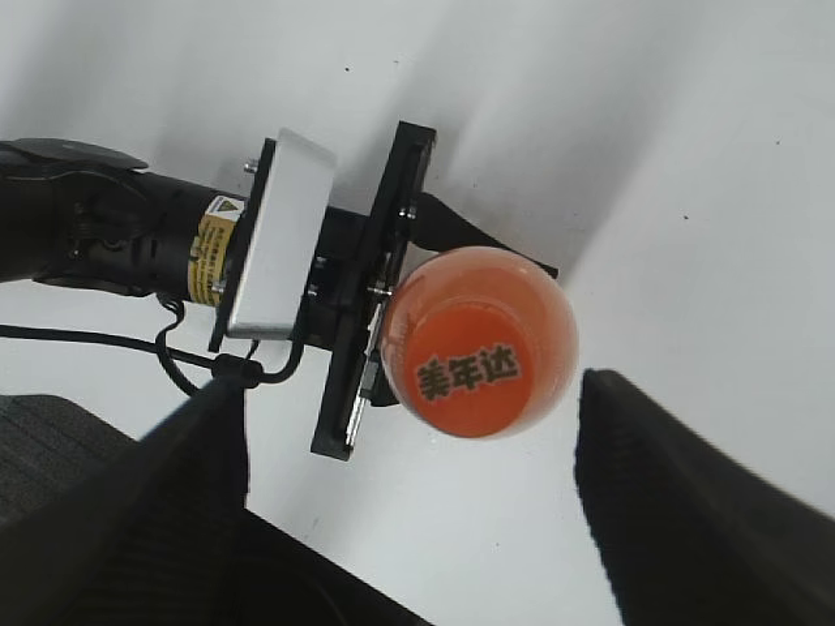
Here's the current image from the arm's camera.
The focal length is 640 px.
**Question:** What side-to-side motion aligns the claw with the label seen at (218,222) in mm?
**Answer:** 83 millimetres left

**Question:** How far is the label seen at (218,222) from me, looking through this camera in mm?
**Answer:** ~283 millimetres

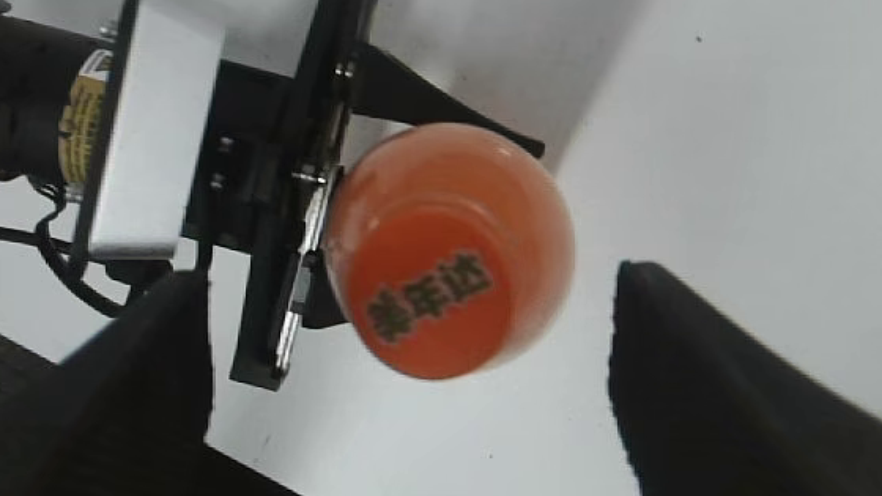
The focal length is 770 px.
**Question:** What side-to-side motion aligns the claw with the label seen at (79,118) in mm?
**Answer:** 110 millimetres left

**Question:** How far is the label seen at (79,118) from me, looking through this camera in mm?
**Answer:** ~262 millimetres

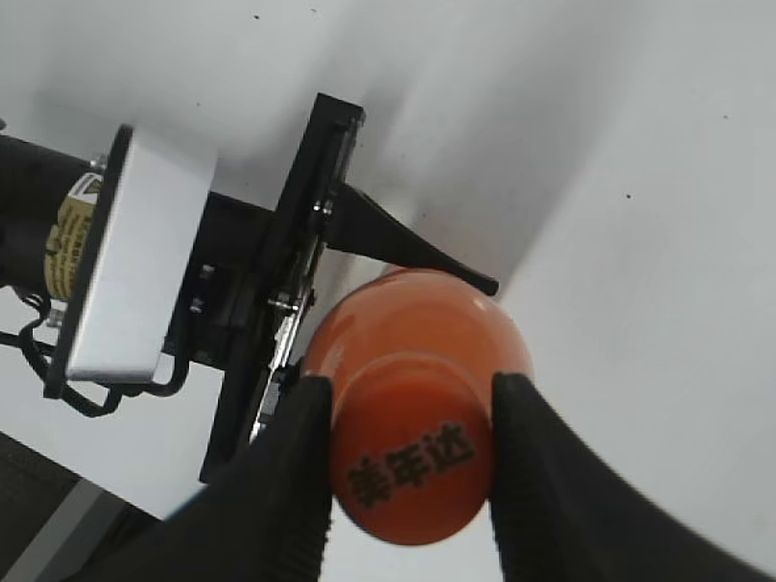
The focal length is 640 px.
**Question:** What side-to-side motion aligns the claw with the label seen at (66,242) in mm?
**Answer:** 121 millimetres left

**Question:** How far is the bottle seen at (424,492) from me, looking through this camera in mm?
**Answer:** ~111 millimetres

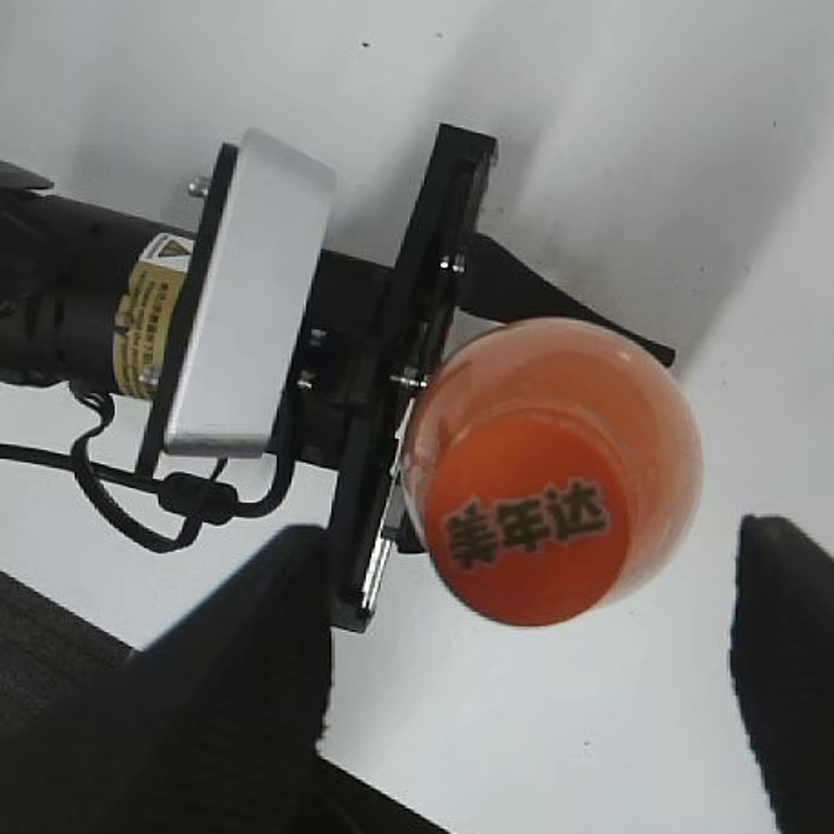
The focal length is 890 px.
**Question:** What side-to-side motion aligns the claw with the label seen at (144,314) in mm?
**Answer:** 108 millimetres left

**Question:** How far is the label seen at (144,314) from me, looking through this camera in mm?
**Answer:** ~256 millimetres

